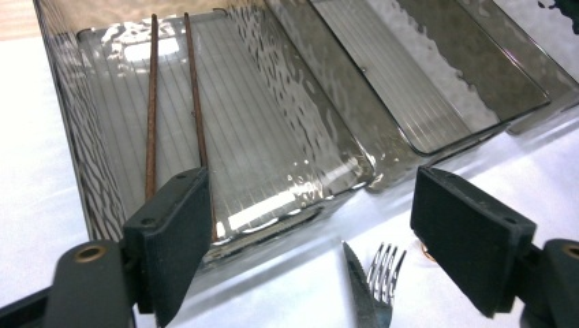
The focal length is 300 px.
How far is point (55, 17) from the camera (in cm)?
22.6
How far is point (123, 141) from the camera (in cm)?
23.9
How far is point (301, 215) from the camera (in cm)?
17.0
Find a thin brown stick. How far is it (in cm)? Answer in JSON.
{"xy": [152, 110], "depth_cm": 25.0}
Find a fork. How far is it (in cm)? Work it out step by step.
Position in the image: (380, 278)
Opposite edges: (367, 281), (395, 287)
Apparent size = √((395 - 367)² + (287 - 281)²) = 29 px
Physical size ≈ 2.3 cm
Depth = focal length × physical size / apparent size = 300 × 2.3 / 29 = 23.8 cm
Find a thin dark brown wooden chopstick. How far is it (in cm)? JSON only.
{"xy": [195, 112], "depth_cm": 25.7}
